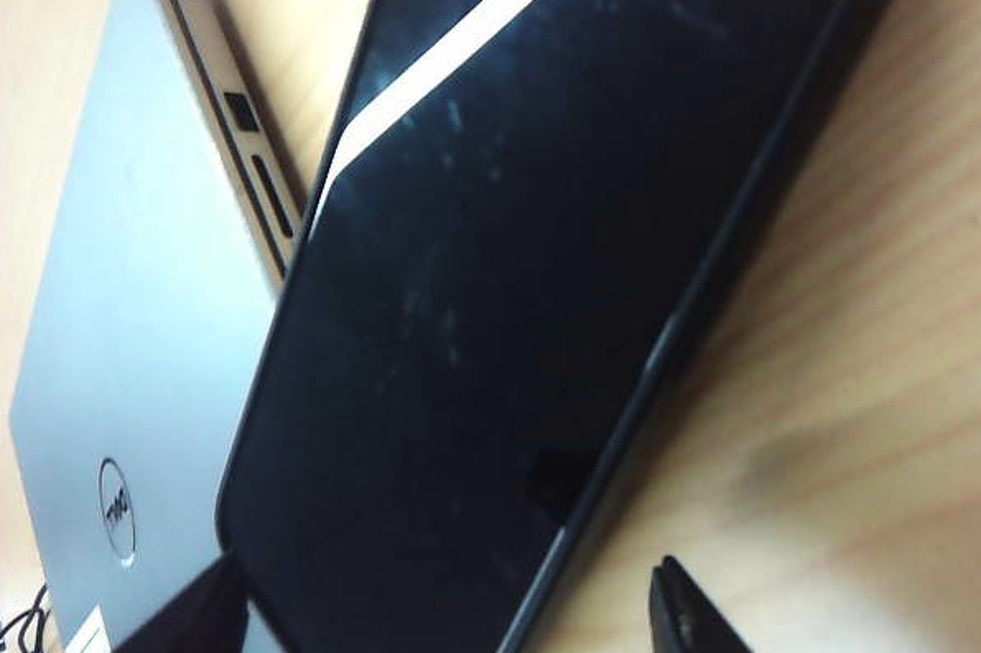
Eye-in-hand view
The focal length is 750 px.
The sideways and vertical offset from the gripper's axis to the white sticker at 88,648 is 19 cm to the left and 23 cm down.
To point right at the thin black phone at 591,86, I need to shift 2 cm to the right and 5 cm up.
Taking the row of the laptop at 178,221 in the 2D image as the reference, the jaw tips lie below it.
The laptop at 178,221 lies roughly 15 cm from the fingertips.
